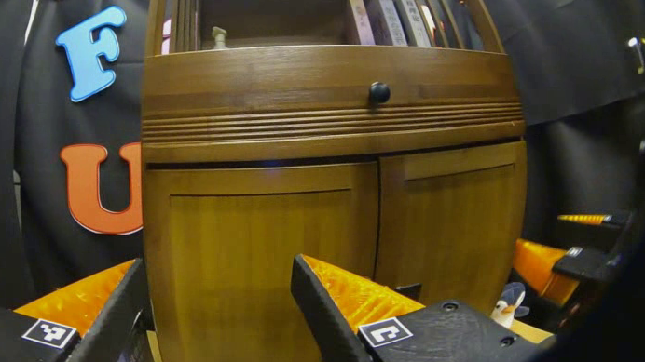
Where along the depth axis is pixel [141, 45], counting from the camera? 0.627 m
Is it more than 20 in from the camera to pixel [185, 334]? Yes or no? No
